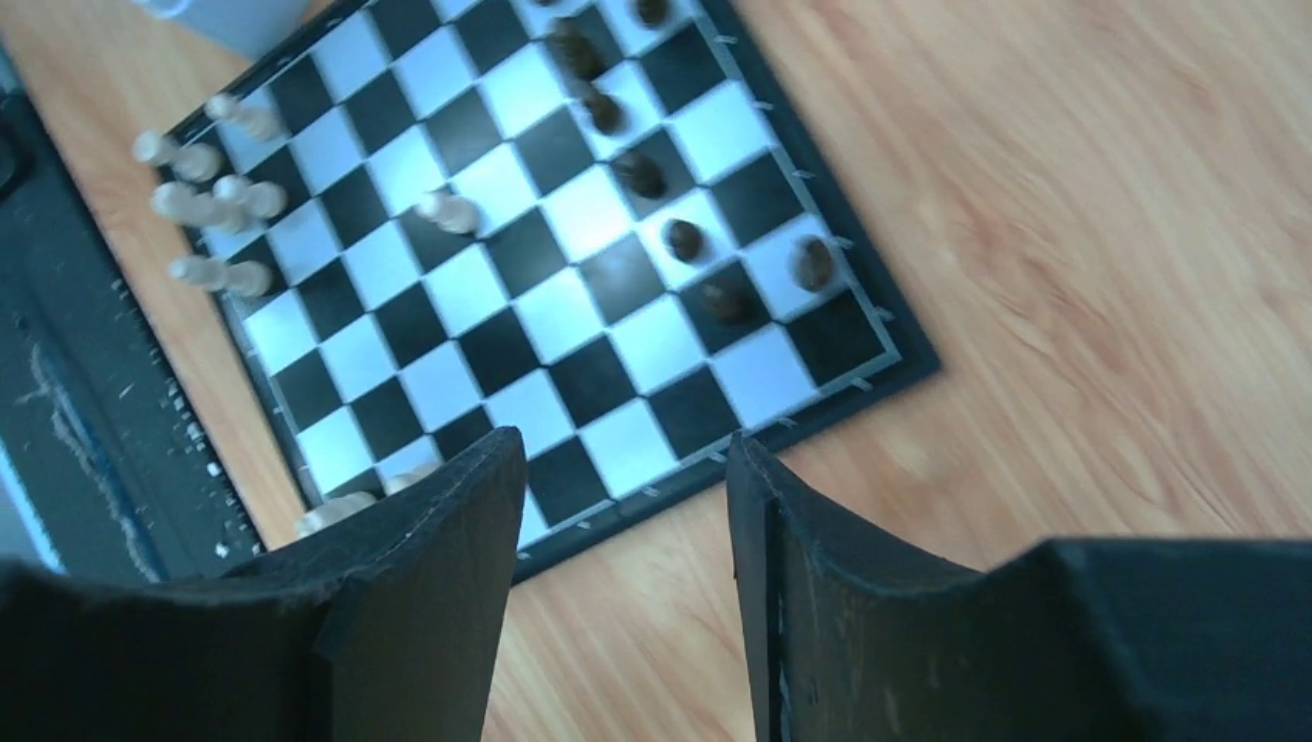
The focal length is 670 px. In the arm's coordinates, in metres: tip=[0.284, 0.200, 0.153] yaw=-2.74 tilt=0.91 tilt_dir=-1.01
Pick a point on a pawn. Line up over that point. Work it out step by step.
Pawn: pixel (635, 166)
Spot straight below the gripper: (699, 415)
Offset right in the picture ≈ -0.022 m
Offset up in the picture ≈ 0.099 m
Picture right, in the arm's axes = (cos(yaw), sin(yaw)) = (cos(-2.74), sin(-2.74)) = (-0.920, -0.391)
Picture up, in the arm's axes = (-sin(yaw), cos(yaw)) = (0.391, -0.920)
Move = offset right × picture right + offset up × picture up = -0.022 × (-0.920, -0.391) + 0.099 × (0.391, -0.920) = (0.059, -0.082) m
Goal = tip + move = (0.284, 0.200) + (0.059, -0.082) = (0.343, 0.118) m
Distance to move = √(0.059² + (-0.082)²) = 0.101 m
Lined up before moving (within 0.02 m)? 0.101 ≥ 0.02, so no
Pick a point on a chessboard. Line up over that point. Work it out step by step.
Chessboard: pixel (426, 336)
Spot straight below the gripper: (699, 415)
Offset right in the picture ≈ -0.123 m
Offset up in the picture ≈ 0.035 m
Picture right, in the arm's axes = (cos(yaw), sin(yaw)) = (cos(-2.74), sin(-2.74)) = (-0.920, -0.391)
Picture up, in the arm's axes = (-sin(yaw), cos(yaw)) = (0.391, -0.920)
Move = offset right × picture right + offset up × picture up = -0.123 × (-0.920, -0.391) + 0.035 × (0.391, -0.920) = (0.127, 0.016) m
Goal = tip + move = (0.284, 0.200) + (0.127, 0.016) = (0.411, 0.216) m
Distance to move = √(0.127² + 0.016²) = 0.128 m
Lined up before moving (within 0.02 m)? 0.128 ≥ 0.02, so no
